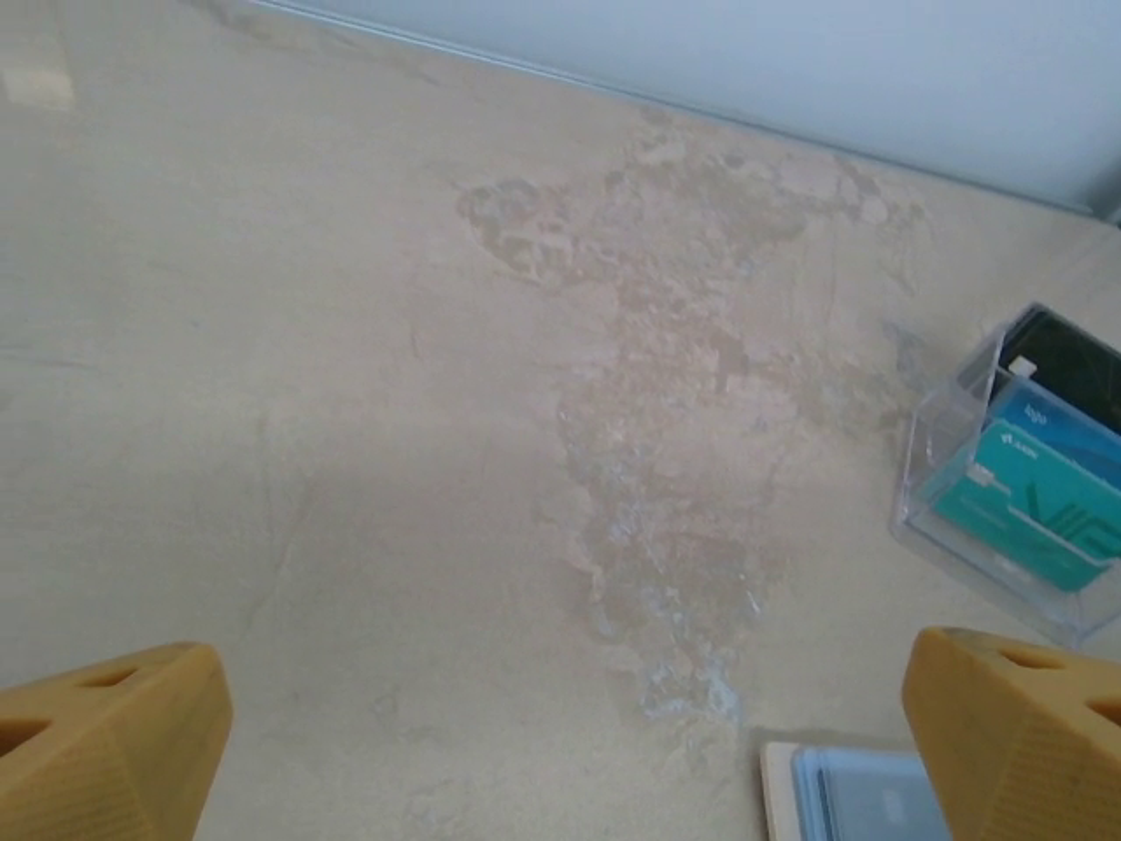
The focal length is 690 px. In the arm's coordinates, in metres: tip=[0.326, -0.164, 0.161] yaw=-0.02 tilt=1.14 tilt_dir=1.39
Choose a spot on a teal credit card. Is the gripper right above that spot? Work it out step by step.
Teal credit card: pixel (1025, 500)
Where the gripper would land: (393, 809)
Error right in the image: about 0.277 m
Error up in the image: about 0.140 m
Image right, in the arm's axes = (cos(yaw), sin(yaw)) = (cos(-0.02), sin(-0.02)) = (1.000, -0.020)
Image up, in the arm's axes = (-sin(yaw), cos(yaw)) = (0.020, 1.000)
Move = error right * image right + error up * image up = 0.277 * (1.000, -0.020) + 0.140 * (0.020, 1.000) = (0.280, 0.134) m
New position = tip + move = (0.326, -0.164) + (0.280, 0.134) = (0.606, -0.030) m
Length of the move = sqrt(0.280^2 + 0.134^2) = 0.310 m
Lined up (within 0.02 m)? 0.310 >= 0.02, so no
